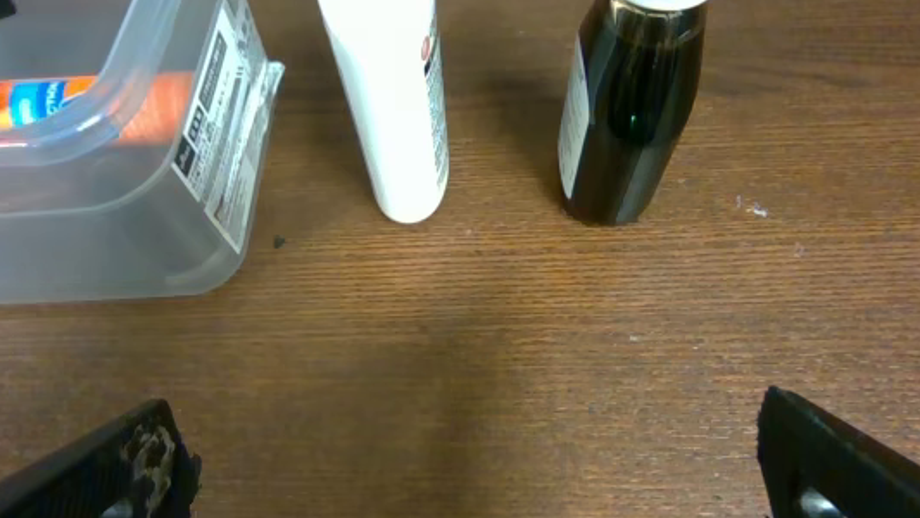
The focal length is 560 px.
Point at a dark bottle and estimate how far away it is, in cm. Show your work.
Position in the image: (641, 37)
Opposite edges: (577, 44), (698, 79)
Size in pixels = sqrt((698 - 577)**2 + (79 - 44)**2) = 126 px
Physical size ~ 3.5 cm
Distance from the camera = focal length * physical size / size in pixels = 560 * 3.5 / 126 = 15.6 cm
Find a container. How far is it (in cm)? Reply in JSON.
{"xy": [83, 202], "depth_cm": 14.2}
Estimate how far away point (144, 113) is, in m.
0.128
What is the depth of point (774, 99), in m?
0.237
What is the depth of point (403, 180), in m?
0.191
